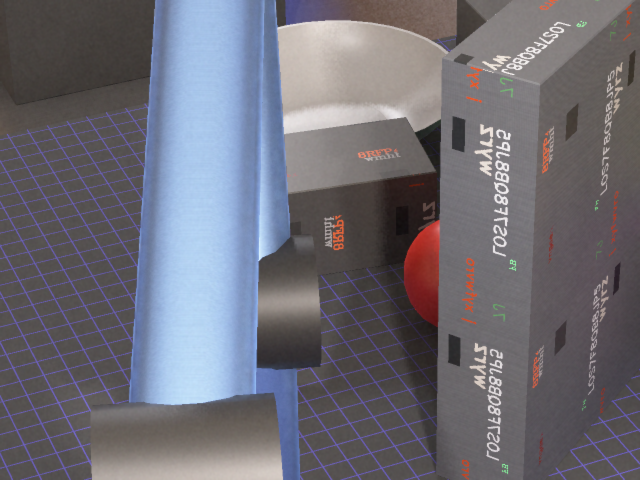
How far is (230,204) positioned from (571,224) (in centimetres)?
31.3

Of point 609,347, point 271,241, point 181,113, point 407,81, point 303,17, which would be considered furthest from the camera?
point 303,17

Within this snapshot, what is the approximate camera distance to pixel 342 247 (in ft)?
4.571

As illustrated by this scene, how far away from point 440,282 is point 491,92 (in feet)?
0.427

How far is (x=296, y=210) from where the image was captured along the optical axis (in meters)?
1.369

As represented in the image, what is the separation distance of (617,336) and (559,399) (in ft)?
0.248

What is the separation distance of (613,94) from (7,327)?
44.5cm

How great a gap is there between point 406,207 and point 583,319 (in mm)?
223

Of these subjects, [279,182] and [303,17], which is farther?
[303,17]

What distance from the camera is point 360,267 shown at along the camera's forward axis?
140.6cm

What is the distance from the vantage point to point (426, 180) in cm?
138.1

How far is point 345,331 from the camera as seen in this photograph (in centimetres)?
134.8

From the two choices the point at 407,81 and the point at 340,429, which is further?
the point at 407,81

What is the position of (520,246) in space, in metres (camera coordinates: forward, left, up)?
(1.106, -0.106, -0.003)

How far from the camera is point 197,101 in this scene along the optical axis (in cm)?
90.8

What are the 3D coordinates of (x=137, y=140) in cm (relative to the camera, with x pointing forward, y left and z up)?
(155.6, 13.5, 7.4)

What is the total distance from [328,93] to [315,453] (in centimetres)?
42.8

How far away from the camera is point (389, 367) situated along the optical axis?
1.315 m

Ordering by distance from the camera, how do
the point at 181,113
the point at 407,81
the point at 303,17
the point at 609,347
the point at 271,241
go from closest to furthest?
the point at 181,113 < the point at 271,241 < the point at 609,347 < the point at 407,81 < the point at 303,17

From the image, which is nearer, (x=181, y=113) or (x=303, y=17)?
(x=181, y=113)

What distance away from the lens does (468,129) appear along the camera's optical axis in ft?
3.568

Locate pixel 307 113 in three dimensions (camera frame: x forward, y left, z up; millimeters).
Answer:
(1576, 9, 95)

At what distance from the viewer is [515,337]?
113.9 cm
